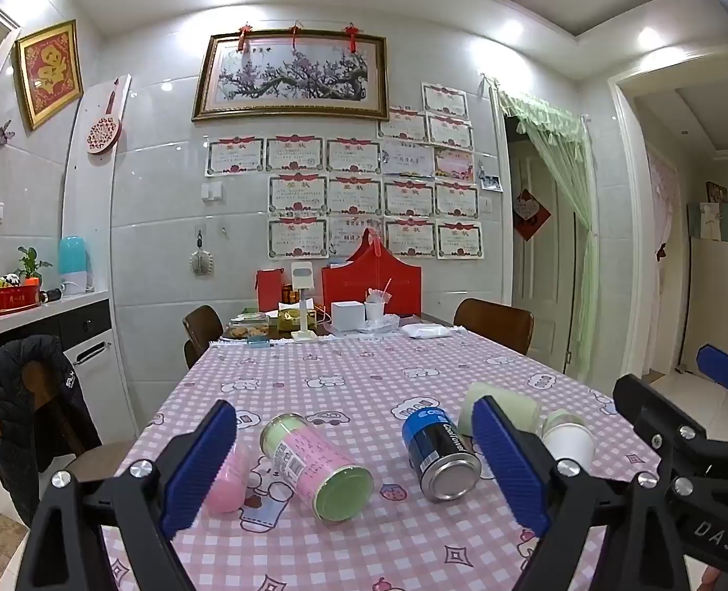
Q1. Which is closest to the camera between the spot at pixel (x=100, y=157) and the spot at pixel (x=278, y=513)?
A1. The spot at pixel (x=278, y=513).

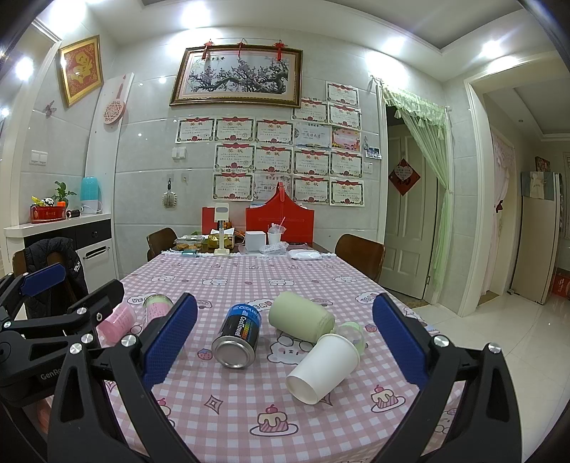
Q2. Which is closest to the camera between the spot at pixel (x=319, y=205) and the pink checked tablecloth @ (x=249, y=398)?
A2. The pink checked tablecloth @ (x=249, y=398).

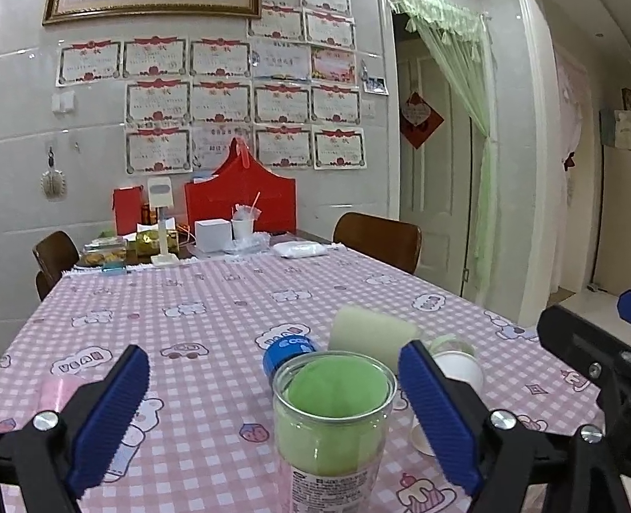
Q3. Which is closest to the camera between the pale green roll @ (x=372, y=334) and the pink checked tablecloth @ (x=184, y=327)?
A3. The pale green roll.

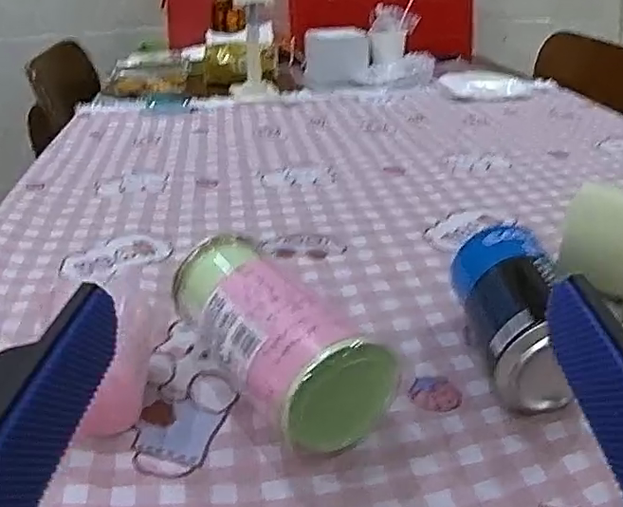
Q4. Which is closest to the camera between the spot at pixel (x=535, y=203) and the pink-labelled tin @ (x=285, y=346)?
A4. The pink-labelled tin @ (x=285, y=346).

